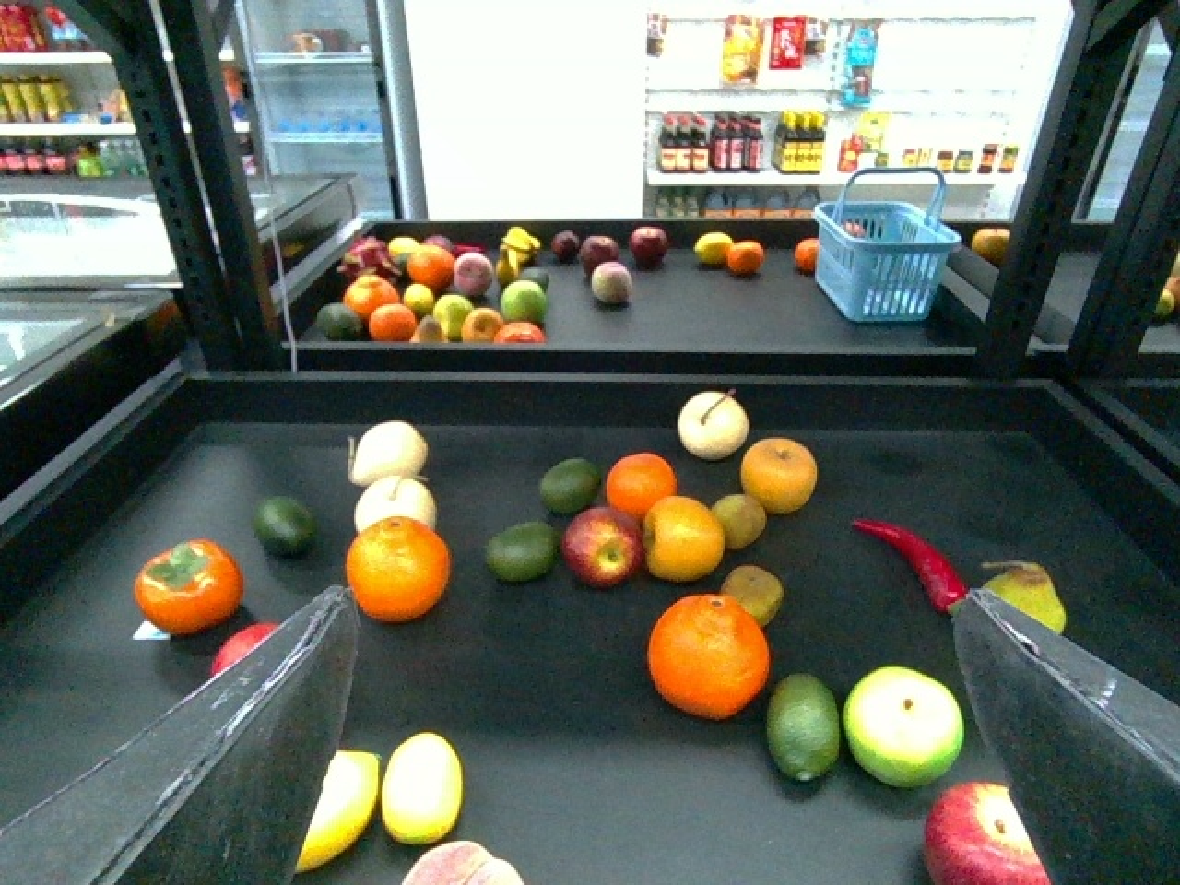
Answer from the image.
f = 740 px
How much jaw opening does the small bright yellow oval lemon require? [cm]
5.5 centimeters
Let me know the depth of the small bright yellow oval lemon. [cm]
49.2 centimeters
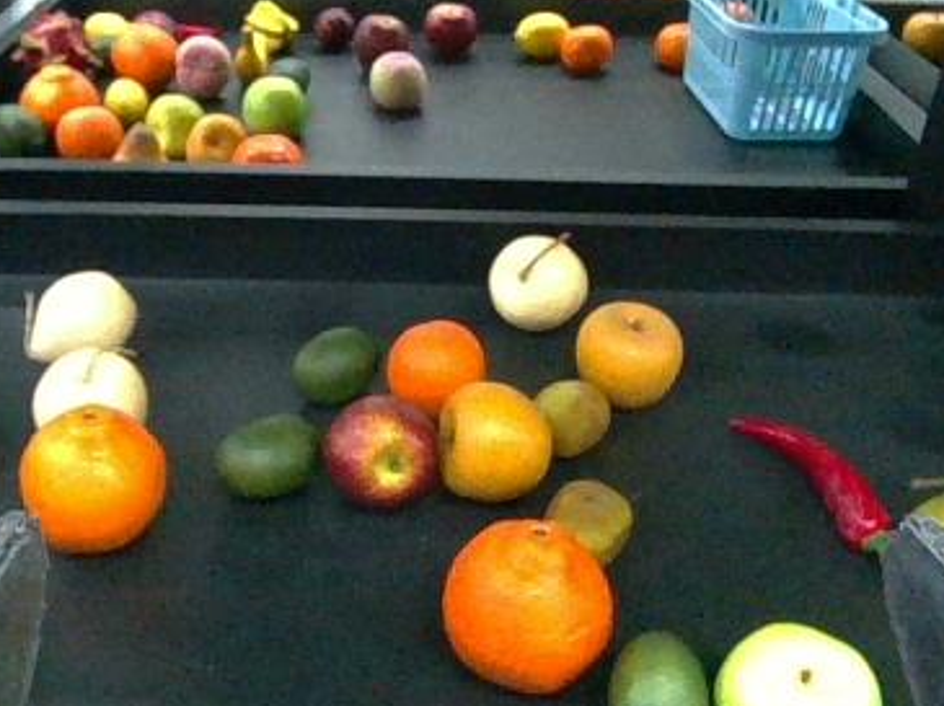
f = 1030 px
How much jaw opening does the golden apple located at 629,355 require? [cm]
8.8 centimeters
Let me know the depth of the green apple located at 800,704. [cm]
52.2 centimeters
